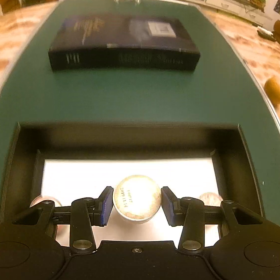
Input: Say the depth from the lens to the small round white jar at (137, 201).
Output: About 13.0 cm.
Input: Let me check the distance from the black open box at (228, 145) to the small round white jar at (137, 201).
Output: Close to 15.8 cm.
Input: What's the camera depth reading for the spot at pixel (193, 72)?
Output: Maybe 34.5 cm.
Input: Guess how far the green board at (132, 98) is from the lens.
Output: Roughly 28.8 cm.
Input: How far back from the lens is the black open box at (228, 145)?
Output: Its depth is about 22.6 cm.
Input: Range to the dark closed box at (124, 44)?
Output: 28.6 cm or so.
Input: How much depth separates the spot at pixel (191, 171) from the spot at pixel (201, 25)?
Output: I'd say 26.1 cm.
